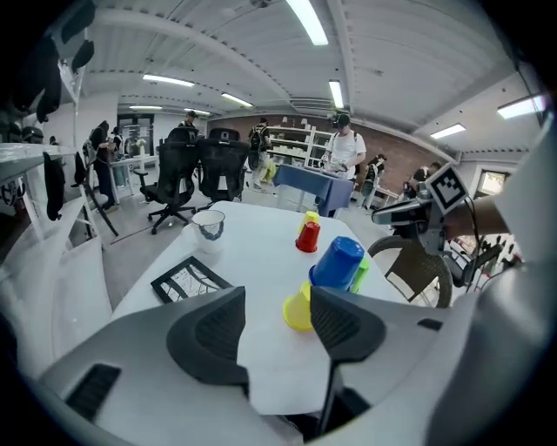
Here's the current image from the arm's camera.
I need to know which of the spot at (180, 280) and the spot at (372, 134) is farther from the camera.
=> The spot at (372, 134)
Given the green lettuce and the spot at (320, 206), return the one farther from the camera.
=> I don't see any green lettuce in this image.
At which pixel can you see a yellow cup, and how far away, in cm?
=> (298, 311), 18.5cm
Checking: how far is the blue cup from my camera right now (cm)?
=> 15.5cm
